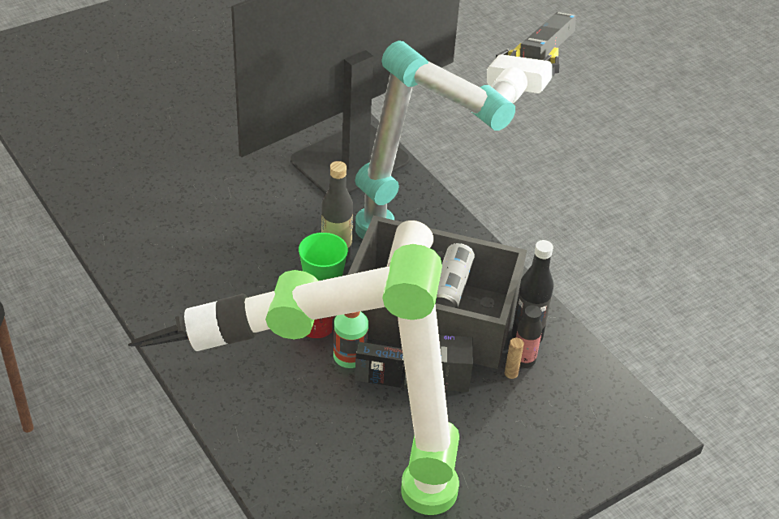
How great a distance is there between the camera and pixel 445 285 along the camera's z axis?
2165 mm

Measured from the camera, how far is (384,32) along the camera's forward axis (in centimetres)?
241.0

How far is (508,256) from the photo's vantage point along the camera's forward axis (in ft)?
7.382

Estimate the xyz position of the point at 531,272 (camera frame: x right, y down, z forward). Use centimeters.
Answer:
(25.3, 2.4, 212.5)

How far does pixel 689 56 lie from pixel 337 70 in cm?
240.7

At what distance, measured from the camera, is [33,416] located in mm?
3115

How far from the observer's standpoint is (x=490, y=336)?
213.3 cm

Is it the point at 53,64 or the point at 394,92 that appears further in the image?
the point at 53,64

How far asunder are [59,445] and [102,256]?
900mm

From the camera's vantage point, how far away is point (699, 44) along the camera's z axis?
14.736 feet

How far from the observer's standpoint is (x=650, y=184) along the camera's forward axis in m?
3.898

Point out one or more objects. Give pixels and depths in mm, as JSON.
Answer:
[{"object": "cylinder", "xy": [514, 358], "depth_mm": 2132}, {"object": "monitor", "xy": [327, 71], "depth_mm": 2368}]

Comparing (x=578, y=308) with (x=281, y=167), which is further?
(x=578, y=308)

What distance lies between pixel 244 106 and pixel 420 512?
33.09 inches

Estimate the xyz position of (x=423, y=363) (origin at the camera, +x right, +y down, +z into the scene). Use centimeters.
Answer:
(4.9, 15.1, 172.7)

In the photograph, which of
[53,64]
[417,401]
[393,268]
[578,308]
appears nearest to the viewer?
[393,268]

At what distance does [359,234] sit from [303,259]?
222 mm

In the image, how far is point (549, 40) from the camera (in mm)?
2415
